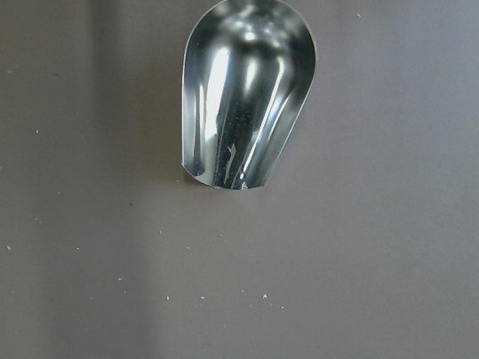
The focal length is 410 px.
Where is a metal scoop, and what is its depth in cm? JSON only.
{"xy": [245, 99], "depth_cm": 30.9}
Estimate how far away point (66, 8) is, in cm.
33.4
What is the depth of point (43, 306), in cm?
34.0
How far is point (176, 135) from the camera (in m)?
0.338
